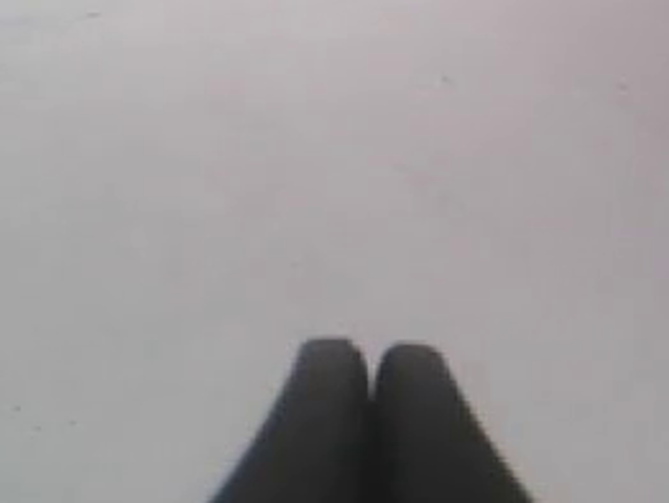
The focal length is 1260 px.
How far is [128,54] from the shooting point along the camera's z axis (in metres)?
0.472

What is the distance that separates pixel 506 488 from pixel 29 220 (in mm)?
330

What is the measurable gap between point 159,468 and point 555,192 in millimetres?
152

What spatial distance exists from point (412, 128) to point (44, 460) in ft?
0.549

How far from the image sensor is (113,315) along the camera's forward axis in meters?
0.369

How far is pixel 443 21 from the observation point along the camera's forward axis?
0.477 m

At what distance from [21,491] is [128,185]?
120mm

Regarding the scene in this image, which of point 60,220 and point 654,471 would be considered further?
point 60,220

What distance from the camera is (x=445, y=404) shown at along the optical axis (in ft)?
0.341

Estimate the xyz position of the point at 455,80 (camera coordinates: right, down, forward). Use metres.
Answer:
(0.044, -0.061, 0.447)

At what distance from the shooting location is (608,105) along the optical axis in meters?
0.430

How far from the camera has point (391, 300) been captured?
1.201 ft

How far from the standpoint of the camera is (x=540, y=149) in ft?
1.359

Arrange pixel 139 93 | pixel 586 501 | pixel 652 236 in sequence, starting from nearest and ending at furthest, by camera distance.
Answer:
pixel 586 501
pixel 652 236
pixel 139 93

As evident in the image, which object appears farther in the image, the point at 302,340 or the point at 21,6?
the point at 21,6

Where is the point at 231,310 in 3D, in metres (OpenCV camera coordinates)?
(-0.030, 0.017, 0.367)

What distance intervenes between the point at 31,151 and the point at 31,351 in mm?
94

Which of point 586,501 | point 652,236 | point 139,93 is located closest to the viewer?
point 586,501

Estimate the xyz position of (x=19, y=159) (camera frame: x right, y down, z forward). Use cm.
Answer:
(-10.6, -3.1, 42.5)

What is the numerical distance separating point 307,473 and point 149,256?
299 millimetres

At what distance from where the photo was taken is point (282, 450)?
3.76 inches

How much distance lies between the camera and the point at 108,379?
1.150 ft
